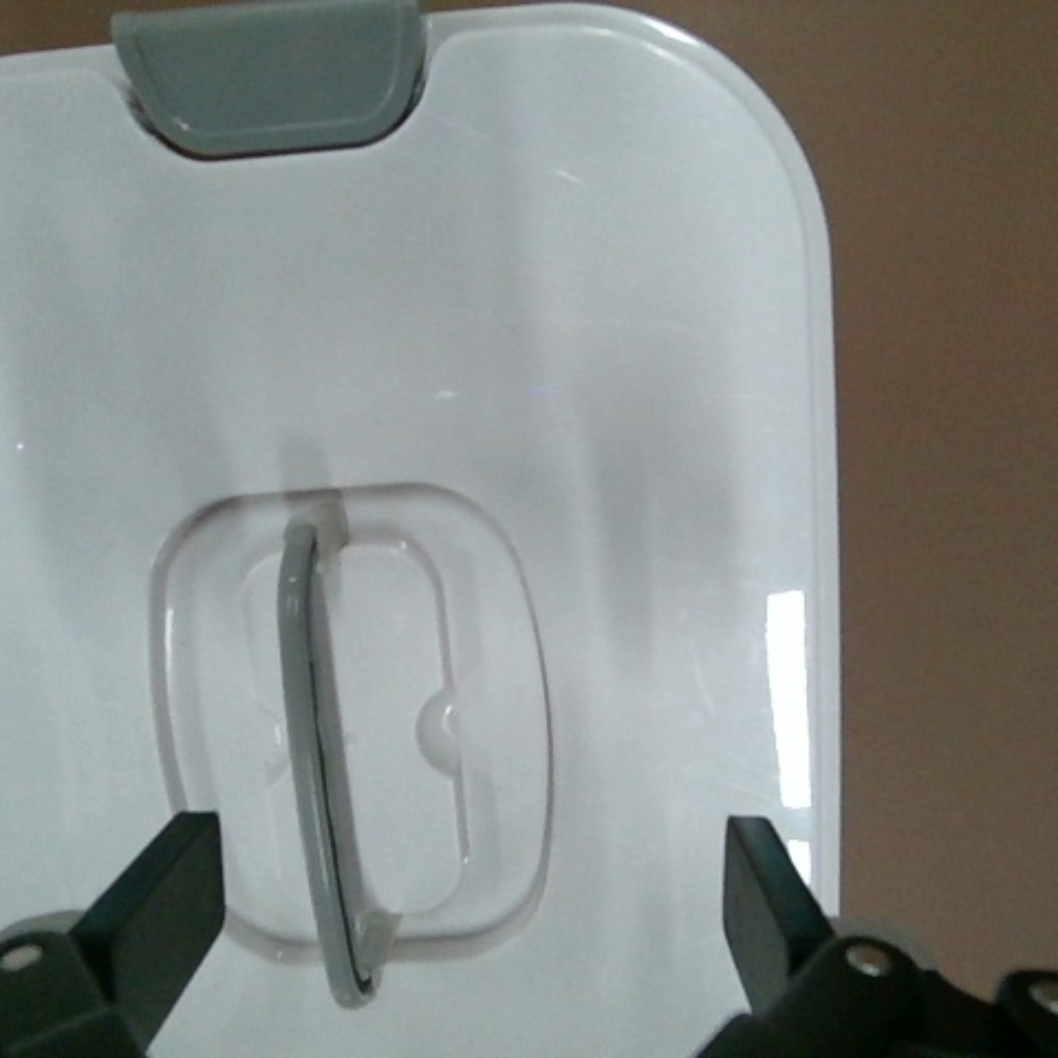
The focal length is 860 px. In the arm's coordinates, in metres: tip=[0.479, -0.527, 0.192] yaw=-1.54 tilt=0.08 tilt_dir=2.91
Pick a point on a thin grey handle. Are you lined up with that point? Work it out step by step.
Thin grey handle: at (340, 931)
Where the gripper would land: (489, 758)
Offset right in the picture ≈ -0.032 m
Offset up in the picture ≈ -0.027 m
Picture right, in the arm's axes = (cos(yaw), sin(yaw)) = (cos(-1.54), sin(-1.54)) = (0.031, -1.000)
Picture up, in the arm's axes = (-sin(yaw), cos(yaw)) = (1.000, 0.031)
Move = offset right × picture right + offset up × picture up = -0.032 × (0.031, -1.000) + (-0.027) × (1.000, 0.031) = (-0.028, 0.031) m
Target = tip + move = (0.479, -0.527) + (-0.028, 0.031) = (0.451, -0.496) m
Distance to move = √((-0.028)² + 0.031²) = 0.042 m
Lined up (within 0.02 m)? 0.042 ≥ 0.02, so no
